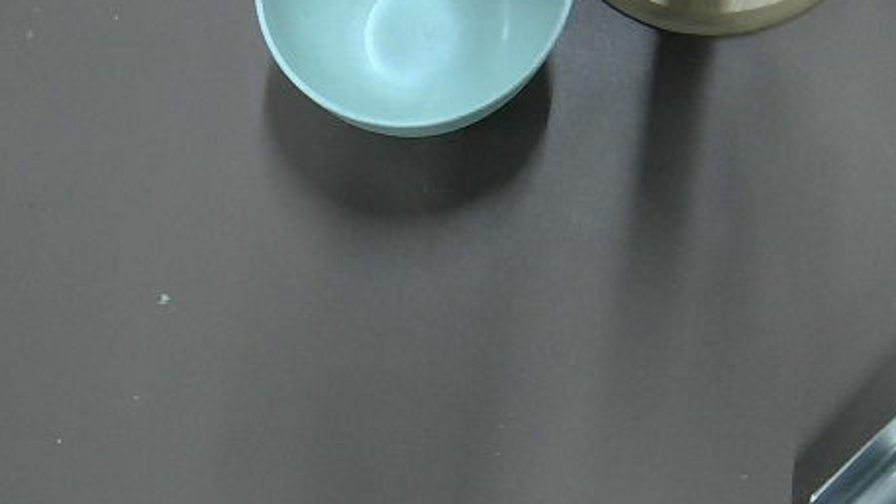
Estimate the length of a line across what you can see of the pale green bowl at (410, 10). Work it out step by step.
True size ≈ 12.7 cm
Opposite edges: (259, 14), (565, 14)
Apparent size = 565 - 259 = 306 px
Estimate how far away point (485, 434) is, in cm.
40.6
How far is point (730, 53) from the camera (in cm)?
41.1
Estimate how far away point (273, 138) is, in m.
0.436
